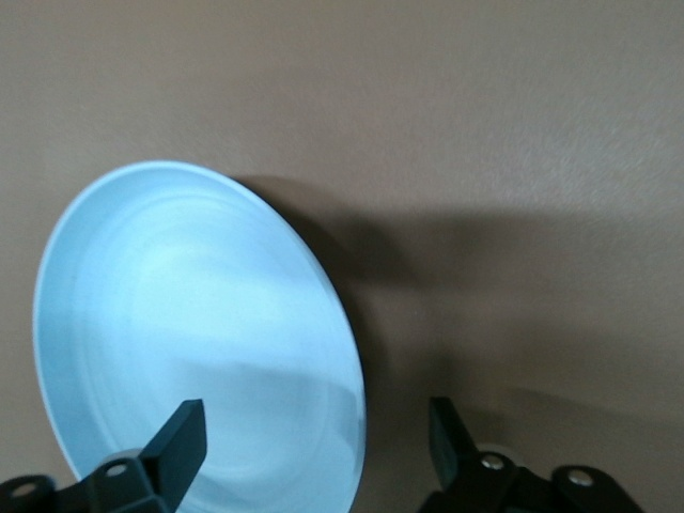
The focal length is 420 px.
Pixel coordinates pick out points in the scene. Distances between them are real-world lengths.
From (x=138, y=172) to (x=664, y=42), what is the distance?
0.700 ft

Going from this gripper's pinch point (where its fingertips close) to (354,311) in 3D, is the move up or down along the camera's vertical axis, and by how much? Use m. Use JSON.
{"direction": "up", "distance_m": 0.036}

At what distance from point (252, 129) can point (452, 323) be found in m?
0.127

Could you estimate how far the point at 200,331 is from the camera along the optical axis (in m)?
0.216

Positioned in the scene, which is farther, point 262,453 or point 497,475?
point 262,453

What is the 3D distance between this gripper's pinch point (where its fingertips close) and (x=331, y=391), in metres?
0.025

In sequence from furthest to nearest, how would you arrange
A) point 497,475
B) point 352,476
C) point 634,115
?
1. point 352,476
2. point 634,115
3. point 497,475

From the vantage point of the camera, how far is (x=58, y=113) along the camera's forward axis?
243 millimetres

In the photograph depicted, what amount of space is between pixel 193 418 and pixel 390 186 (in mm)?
116

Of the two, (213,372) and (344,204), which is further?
(213,372)

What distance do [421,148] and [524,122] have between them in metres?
0.039

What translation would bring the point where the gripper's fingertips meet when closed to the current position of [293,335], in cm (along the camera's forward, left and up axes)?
(3.2, 1.3, 2.3)

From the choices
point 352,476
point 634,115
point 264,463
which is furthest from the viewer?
point 264,463

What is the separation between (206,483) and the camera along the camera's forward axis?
22.1 cm

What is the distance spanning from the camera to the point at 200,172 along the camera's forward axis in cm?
18.3

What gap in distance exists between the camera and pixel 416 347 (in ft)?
0.584

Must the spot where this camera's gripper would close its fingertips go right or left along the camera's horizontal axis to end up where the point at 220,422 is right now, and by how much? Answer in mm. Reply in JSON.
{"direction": "left", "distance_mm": 55}

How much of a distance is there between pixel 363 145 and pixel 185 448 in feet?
0.435

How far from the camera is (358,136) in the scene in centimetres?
17.8

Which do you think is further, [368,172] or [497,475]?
[368,172]

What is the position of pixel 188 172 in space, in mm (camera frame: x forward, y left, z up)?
(187, 71, 39)

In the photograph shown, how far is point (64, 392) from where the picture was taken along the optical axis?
0.237 meters

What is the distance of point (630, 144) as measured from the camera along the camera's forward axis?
14.3cm

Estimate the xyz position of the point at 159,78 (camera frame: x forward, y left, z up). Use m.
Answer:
(0.214, 0.096, 0.094)

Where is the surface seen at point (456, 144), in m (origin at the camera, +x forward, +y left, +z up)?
(0.164, -0.045, 0.045)

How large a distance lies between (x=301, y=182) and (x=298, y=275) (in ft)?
0.140

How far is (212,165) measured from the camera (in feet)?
0.679
